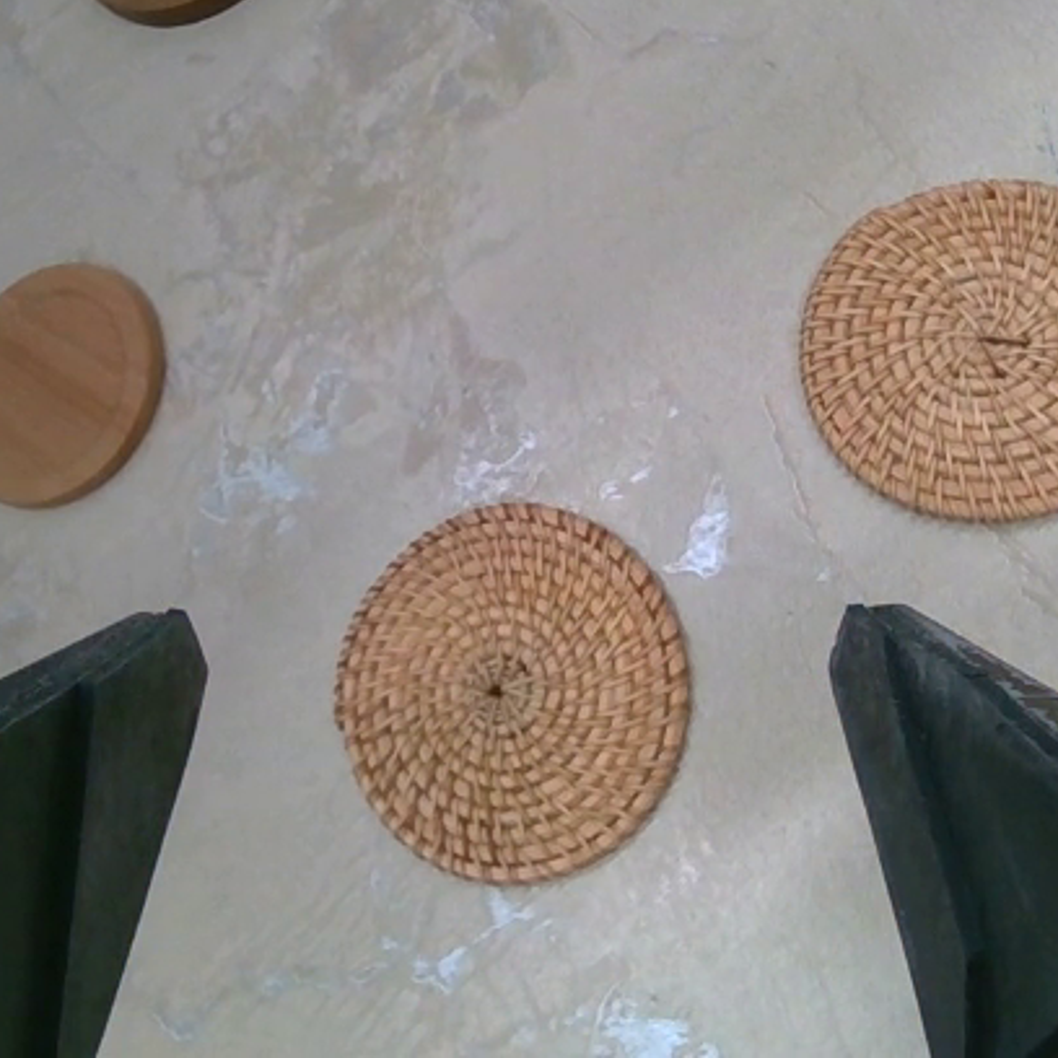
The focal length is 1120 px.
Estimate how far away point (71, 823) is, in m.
0.111
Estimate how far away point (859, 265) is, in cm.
32.0
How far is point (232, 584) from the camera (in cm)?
36.0
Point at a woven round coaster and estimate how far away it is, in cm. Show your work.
Position in the image: (512, 688)
Opposite edges: (386, 824), (644, 566)
Span in the image = √((644 - 386)² + (824 - 566)²) = 365 px
True span ≈ 10.7 cm
Distance = focal length × true span / span in the image = 1120 × 10.7 / 365 = 32.8 cm
